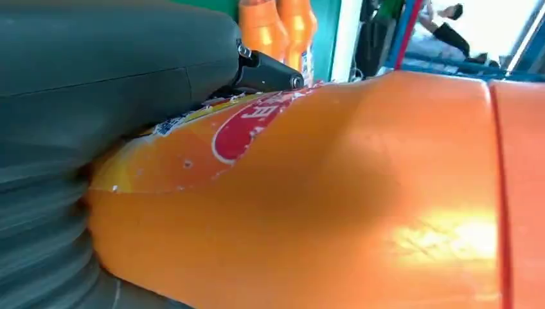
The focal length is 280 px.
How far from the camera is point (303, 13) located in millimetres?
443

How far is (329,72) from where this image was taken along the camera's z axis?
0.912 metres
